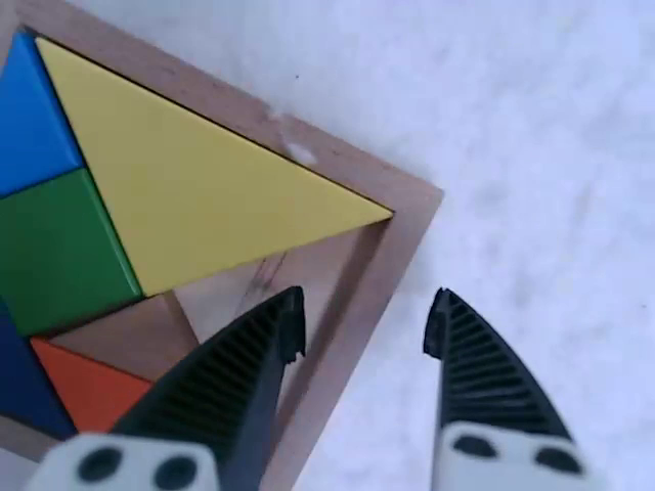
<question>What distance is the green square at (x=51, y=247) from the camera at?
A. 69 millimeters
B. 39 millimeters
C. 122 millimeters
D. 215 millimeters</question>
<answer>C</answer>
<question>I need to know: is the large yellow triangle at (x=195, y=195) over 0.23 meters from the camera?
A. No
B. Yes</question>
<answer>A</answer>
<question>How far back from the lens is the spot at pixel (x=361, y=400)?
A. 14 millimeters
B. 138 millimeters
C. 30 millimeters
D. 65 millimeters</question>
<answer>B</answer>
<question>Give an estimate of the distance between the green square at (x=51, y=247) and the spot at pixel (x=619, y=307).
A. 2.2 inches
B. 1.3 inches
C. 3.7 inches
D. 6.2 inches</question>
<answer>D</answer>
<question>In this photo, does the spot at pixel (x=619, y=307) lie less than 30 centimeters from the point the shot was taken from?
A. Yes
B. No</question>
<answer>A</answer>
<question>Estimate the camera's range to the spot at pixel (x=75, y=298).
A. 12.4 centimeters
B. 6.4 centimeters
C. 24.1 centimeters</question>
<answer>A</answer>
